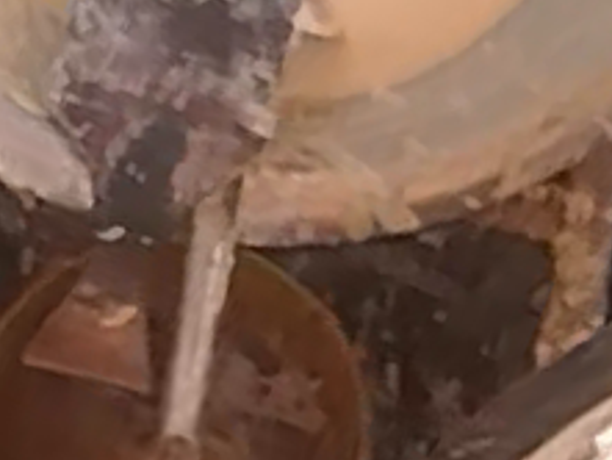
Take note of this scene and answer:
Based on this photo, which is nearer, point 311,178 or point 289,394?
point 311,178

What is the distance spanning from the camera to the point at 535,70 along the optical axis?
2.653 ft

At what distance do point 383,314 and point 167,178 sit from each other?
625 mm

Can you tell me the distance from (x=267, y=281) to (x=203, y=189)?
347 mm

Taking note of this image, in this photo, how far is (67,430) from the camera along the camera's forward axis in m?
1.126

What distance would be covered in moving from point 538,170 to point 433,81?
0.092m

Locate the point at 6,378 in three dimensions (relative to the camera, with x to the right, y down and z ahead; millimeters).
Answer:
(-219, 109, 1145)

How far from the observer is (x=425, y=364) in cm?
130.8

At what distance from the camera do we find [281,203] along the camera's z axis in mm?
750

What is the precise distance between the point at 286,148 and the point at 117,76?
0.309 feet

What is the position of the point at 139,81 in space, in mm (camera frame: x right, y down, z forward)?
(-77, -68, 721)

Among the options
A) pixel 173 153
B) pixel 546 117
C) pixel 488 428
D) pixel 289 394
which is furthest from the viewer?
pixel 289 394

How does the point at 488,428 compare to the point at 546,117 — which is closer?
the point at 488,428

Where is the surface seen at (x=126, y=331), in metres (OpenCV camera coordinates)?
(-0.076, 0.043, 0.667)

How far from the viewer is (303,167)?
2.509 ft

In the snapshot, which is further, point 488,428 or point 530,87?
point 530,87

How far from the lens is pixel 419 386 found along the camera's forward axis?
1.314m

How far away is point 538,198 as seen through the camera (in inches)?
31.40

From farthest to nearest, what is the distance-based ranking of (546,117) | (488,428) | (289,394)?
(289,394)
(546,117)
(488,428)

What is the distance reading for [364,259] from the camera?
130.2 cm

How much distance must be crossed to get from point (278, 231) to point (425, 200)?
0.071 meters

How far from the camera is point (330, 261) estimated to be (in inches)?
51.89

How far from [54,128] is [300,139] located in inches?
5.33
